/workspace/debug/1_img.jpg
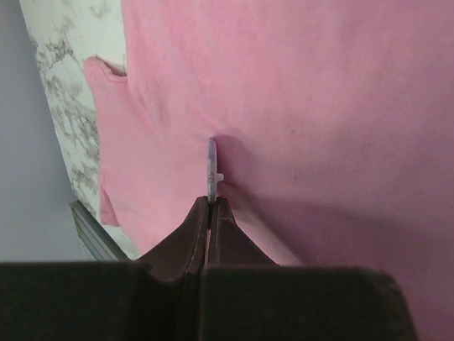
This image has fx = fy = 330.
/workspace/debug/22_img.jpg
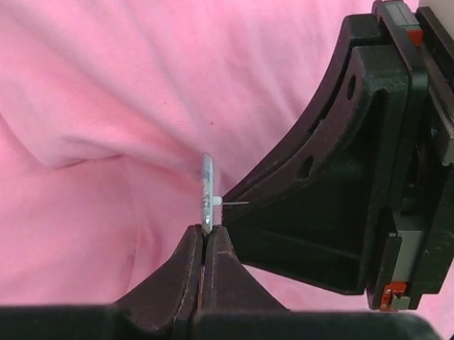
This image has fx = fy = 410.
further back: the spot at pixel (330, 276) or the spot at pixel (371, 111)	spot at pixel (330, 276)
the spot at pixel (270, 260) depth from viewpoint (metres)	0.182
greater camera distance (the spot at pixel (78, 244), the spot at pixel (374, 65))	spot at pixel (78, 244)
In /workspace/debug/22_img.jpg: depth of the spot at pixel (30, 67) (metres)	0.199
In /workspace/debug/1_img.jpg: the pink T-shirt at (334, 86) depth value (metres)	0.101
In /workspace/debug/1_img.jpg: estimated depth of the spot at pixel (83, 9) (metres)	0.250
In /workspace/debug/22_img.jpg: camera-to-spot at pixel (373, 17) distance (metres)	0.142
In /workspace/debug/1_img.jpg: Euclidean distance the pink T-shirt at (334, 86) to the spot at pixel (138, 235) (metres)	0.258
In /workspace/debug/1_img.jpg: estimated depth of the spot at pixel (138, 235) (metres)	0.314
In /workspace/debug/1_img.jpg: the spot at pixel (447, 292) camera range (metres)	0.093
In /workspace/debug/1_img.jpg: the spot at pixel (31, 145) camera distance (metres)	0.498
